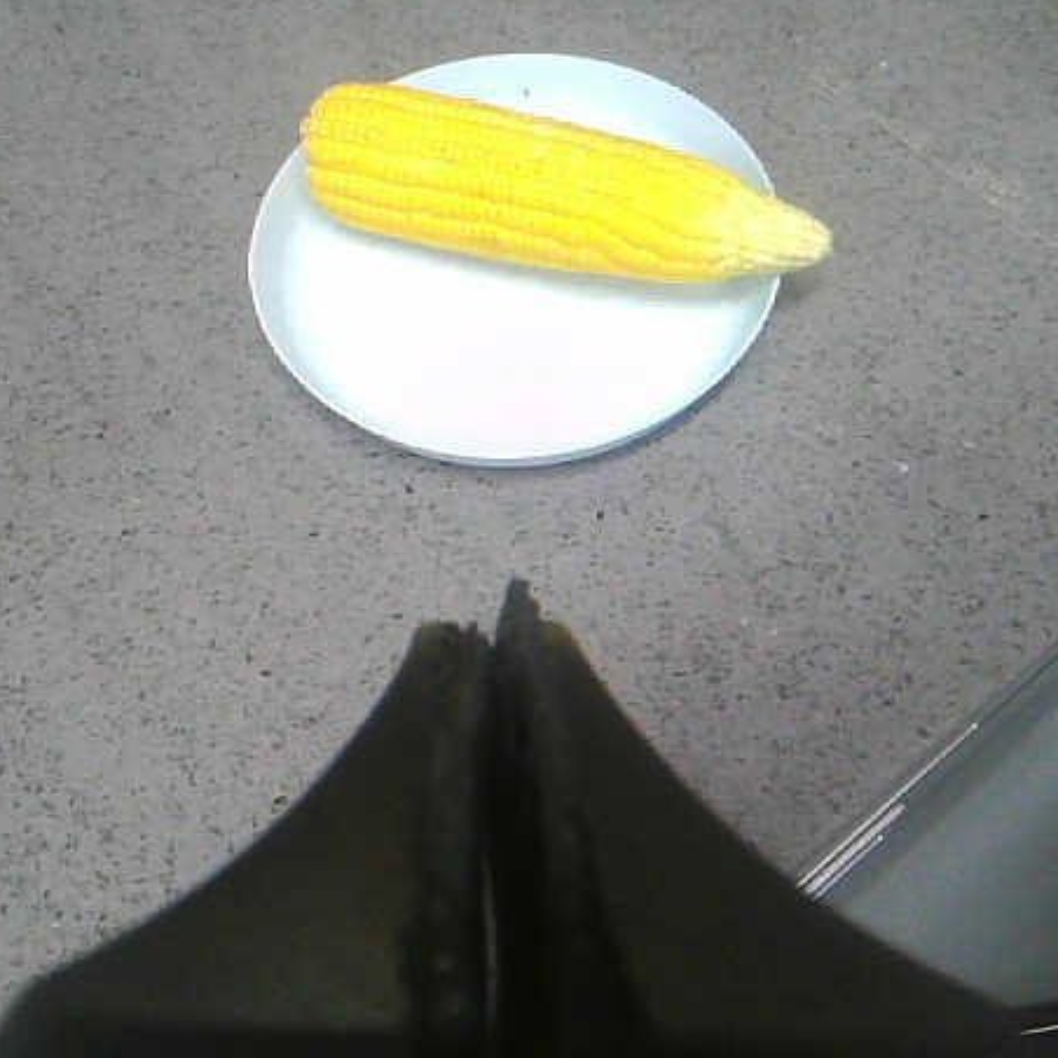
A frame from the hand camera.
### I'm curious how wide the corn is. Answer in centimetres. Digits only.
4.5

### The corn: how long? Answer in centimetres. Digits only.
17.7

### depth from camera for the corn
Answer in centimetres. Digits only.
37.8

